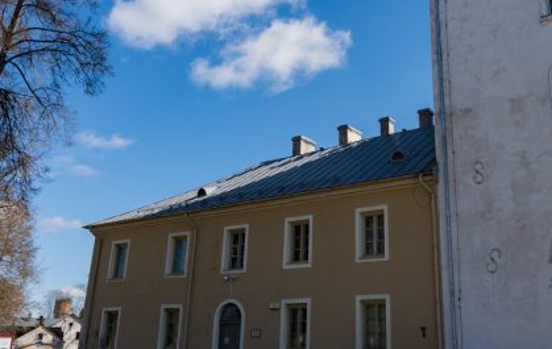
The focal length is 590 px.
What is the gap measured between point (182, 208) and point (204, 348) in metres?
5.78

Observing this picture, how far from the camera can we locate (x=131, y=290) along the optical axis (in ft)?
84.7

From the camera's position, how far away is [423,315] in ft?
54.1

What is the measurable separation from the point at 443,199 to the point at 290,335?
7.27 m

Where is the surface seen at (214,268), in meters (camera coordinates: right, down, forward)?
(-2.22, 3.48, 22.78)

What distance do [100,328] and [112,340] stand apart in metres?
0.99

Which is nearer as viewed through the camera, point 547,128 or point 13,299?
point 547,128

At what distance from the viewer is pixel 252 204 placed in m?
22.1

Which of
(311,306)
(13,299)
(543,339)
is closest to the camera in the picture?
(543,339)

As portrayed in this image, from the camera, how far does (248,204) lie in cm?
2222

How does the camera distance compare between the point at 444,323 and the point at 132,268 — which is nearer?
the point at 444,323

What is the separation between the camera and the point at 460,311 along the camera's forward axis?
48.7ft

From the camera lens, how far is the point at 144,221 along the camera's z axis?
2595cm

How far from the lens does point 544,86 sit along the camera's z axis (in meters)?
14.5

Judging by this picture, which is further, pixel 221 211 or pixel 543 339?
pixel 221 211

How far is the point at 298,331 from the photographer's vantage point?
19658mm

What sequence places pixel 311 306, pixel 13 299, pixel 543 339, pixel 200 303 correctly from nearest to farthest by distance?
1. pixel 543 339
2. pixel 311 306
3. pixel 200 303
4. pixel 13 299

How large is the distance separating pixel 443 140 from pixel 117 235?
54.5ft

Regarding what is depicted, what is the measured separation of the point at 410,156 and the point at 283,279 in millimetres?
6009

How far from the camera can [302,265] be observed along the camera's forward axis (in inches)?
786

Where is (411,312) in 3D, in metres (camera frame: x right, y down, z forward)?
(3.94, 3.92, 16.77)

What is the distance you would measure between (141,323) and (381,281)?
37.4ft

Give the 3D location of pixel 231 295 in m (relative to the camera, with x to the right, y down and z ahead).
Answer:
(-1.50, 4.33, 21.80)
